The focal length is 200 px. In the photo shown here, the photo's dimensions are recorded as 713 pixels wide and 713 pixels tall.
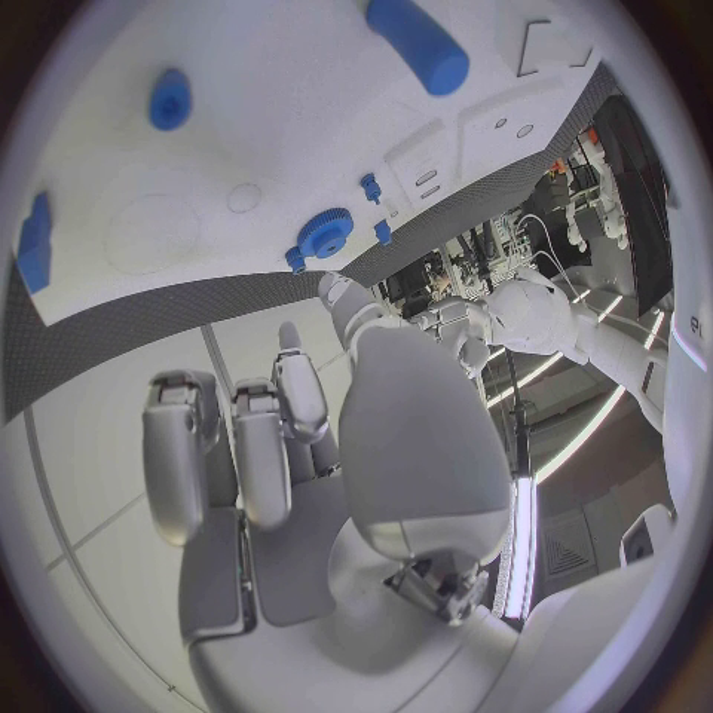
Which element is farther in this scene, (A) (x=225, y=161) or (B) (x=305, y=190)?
(B) (x=305, y=190)

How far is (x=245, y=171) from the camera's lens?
89 mm

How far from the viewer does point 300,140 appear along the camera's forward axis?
8.8cm

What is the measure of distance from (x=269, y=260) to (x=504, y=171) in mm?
374

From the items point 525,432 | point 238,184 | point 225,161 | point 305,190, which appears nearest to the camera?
point 225,161

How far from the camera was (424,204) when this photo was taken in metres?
0.243

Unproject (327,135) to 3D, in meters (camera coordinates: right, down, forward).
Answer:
(-0.013, -0.107, 0.093)

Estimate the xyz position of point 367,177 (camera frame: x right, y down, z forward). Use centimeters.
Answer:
(1.6, -12.5, 14.8)

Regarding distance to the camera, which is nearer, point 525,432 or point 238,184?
point 238,184

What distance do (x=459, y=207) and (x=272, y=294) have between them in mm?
383

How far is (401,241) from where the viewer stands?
1.299ft

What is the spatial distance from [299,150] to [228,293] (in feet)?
0.646

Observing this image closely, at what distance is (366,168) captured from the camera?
139mm

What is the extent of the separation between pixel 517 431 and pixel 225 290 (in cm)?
90.8

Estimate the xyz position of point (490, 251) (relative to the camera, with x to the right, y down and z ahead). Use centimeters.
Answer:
(53.7, -31.9, 61.3)

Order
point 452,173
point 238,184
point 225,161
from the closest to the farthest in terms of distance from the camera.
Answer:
point 225,161 < point 238,184 < point 452,173

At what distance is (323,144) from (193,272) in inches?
5.61

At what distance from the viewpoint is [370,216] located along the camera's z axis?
226 millimetres

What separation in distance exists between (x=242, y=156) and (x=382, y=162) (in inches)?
4.49

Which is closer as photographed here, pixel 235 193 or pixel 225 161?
pixel 225 161

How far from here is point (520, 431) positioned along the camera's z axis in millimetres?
566

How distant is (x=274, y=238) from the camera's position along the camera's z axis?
17.4 centimetres

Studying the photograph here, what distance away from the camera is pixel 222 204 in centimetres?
10.0
